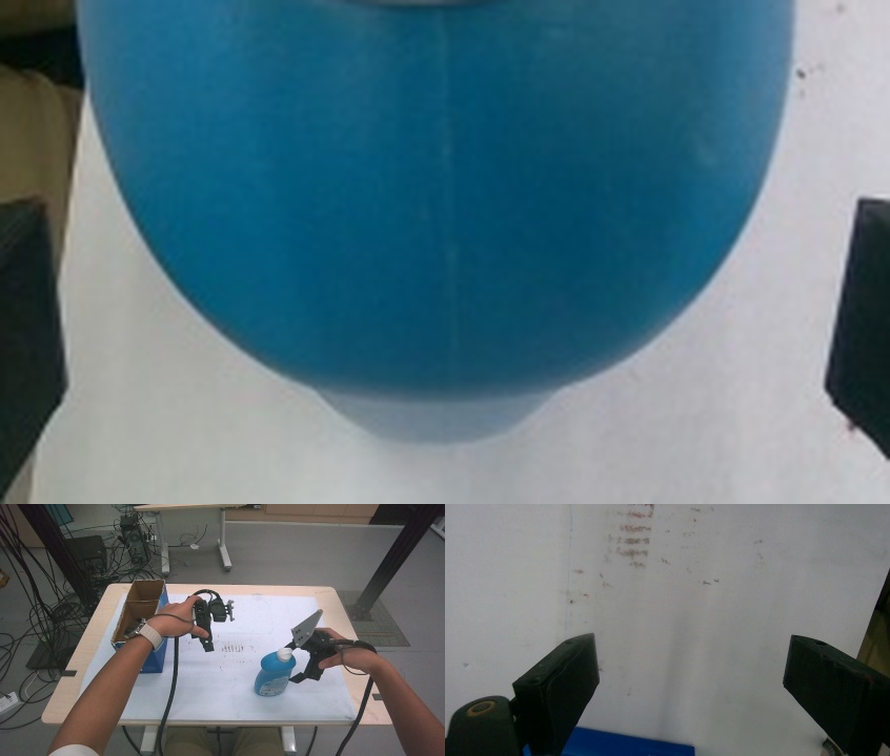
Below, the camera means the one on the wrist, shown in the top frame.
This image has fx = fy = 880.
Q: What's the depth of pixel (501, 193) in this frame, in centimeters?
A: Around 5.1 centimeters.
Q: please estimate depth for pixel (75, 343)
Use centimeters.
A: Around 21.8 centimeters.
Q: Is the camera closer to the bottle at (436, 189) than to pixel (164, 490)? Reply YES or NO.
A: YES.
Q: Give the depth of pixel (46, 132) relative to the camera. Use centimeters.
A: Around 35.8 centimeters.
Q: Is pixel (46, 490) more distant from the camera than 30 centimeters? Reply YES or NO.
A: NO.
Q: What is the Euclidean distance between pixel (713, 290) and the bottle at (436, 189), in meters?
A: Around 0.186 meters.
